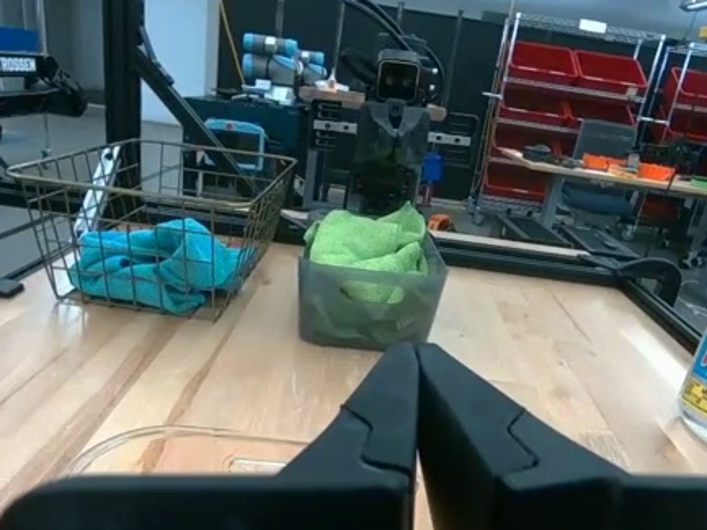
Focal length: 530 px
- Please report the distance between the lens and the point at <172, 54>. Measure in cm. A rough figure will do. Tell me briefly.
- That's 409 cm.
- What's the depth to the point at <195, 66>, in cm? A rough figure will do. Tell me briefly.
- Close to 410 cm.
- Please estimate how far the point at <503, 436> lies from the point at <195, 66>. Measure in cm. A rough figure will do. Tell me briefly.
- About 449 cm apart.
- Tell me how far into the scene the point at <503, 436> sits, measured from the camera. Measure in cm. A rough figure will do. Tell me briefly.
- 7 cm or so.
